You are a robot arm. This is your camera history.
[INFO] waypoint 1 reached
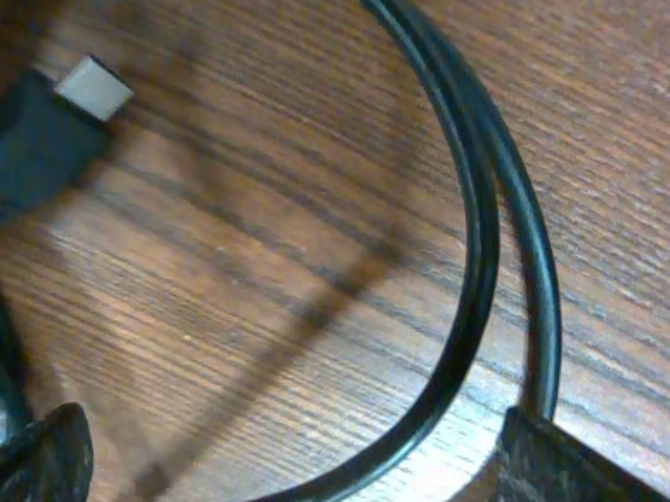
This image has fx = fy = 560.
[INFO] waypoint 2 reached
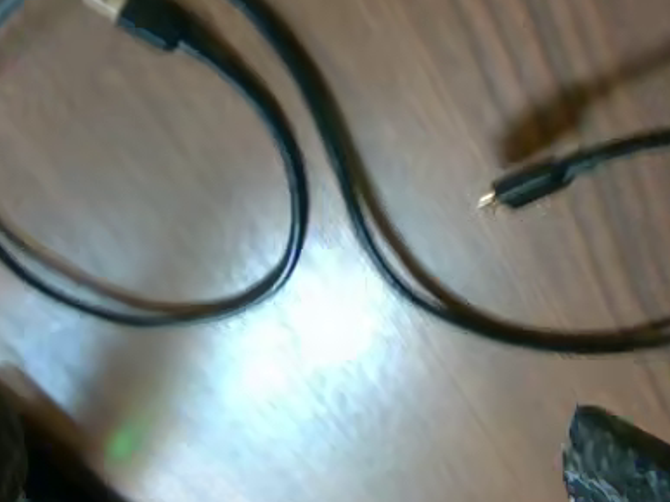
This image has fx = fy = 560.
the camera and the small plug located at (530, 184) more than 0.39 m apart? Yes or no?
no
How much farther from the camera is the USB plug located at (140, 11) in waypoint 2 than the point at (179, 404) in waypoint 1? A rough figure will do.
0.05 m
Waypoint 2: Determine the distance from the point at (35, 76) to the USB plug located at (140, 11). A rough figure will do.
0.05 m
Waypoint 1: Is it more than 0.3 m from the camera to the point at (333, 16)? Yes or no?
no
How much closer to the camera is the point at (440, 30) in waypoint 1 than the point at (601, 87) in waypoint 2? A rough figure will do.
0.07 m
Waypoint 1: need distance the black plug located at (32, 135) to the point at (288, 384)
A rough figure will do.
0.08 m
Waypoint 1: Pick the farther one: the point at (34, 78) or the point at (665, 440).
the point at (665, 440)
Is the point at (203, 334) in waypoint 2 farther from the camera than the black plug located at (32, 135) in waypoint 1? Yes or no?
yes
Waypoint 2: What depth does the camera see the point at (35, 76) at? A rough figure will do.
0.20 m
